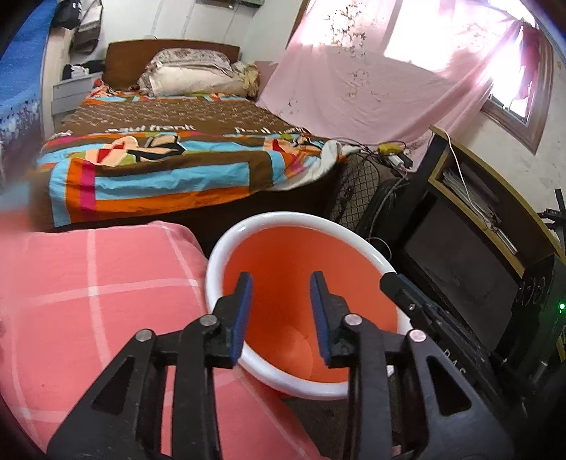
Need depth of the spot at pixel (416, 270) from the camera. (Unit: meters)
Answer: 0.834 meters
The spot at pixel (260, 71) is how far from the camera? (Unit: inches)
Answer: 63.9 inches
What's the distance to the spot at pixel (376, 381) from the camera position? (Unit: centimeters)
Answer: 4.7 centimeters
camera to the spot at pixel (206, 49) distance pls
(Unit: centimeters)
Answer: 156.4 centimeters
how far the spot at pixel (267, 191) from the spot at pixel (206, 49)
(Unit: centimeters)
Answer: 207.0 centimeters
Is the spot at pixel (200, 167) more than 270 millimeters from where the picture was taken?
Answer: yes
